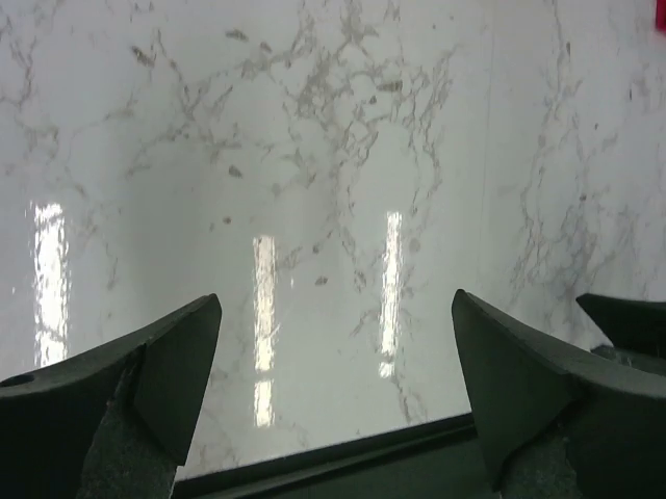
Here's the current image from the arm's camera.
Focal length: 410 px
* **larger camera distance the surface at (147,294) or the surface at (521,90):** surface at (521,90)
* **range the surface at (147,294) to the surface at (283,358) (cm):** 10.9
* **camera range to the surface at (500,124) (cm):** 39.3
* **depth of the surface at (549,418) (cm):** 8.1
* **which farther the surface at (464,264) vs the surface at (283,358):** surface at (464,264)
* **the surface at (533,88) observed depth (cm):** 41.0
